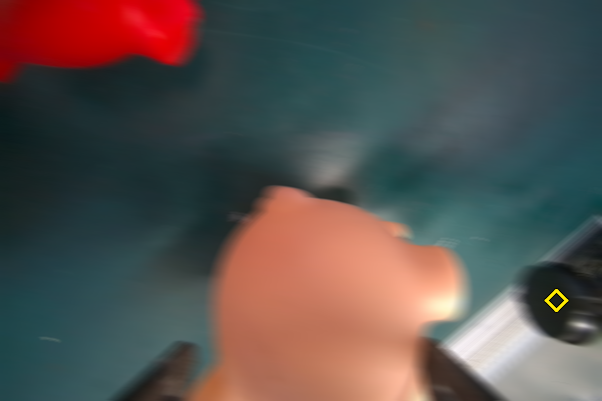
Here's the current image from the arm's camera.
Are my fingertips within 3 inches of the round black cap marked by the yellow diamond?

no

